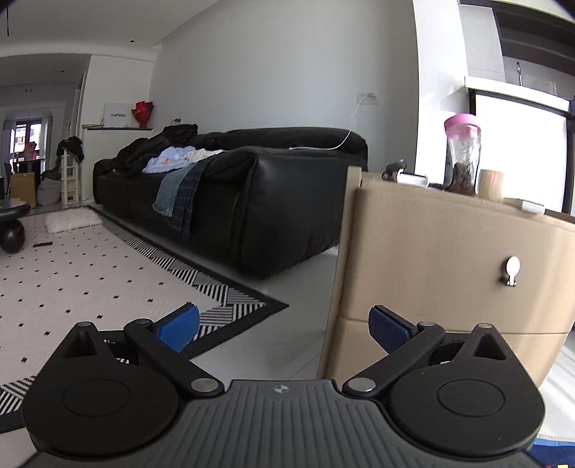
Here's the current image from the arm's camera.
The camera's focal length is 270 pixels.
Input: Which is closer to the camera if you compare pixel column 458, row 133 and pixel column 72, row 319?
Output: Pixel column 458, row 133, I think.
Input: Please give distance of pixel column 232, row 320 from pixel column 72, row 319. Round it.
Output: approx 51 centimeters
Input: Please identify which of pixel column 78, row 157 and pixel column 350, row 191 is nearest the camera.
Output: Pixel column 350, row 191 is nearer.
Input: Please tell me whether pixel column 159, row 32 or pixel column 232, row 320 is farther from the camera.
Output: That's pixel column 159, row 32.
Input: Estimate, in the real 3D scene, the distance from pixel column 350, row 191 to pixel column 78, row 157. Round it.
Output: approx 368 centimeters
